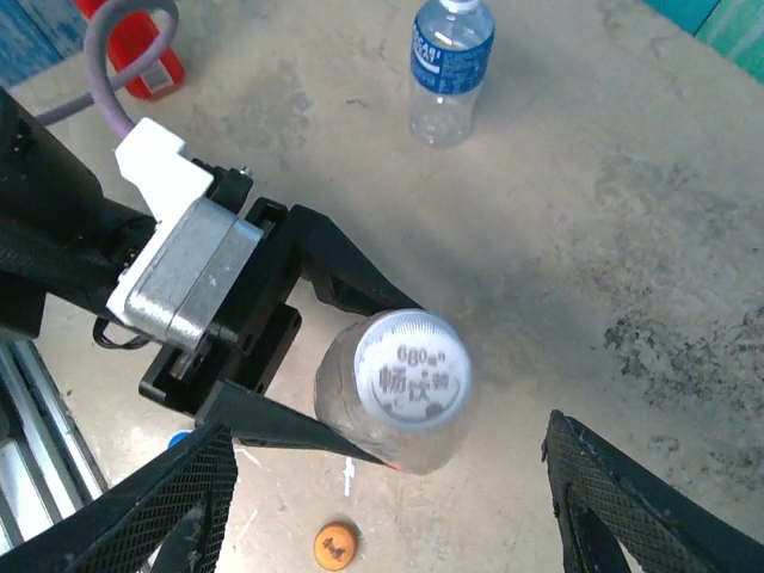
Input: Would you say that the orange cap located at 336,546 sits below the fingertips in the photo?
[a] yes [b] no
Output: [a]
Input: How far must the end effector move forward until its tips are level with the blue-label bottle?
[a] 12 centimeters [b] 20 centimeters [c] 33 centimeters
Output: [c]
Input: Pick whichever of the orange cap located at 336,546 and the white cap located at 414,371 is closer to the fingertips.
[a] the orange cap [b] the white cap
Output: [b]
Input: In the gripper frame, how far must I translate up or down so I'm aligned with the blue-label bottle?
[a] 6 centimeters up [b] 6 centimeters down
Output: [a]
